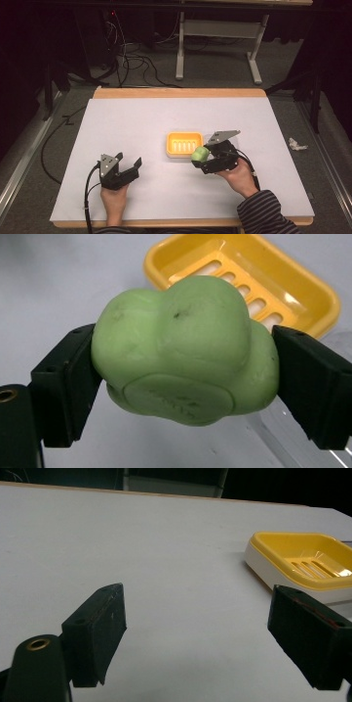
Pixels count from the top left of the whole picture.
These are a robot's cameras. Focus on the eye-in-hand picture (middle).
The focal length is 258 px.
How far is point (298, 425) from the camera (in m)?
0.169
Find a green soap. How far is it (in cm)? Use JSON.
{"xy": [187, 350], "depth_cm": 6.6}
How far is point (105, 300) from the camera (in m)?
0.224
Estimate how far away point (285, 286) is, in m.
0.200
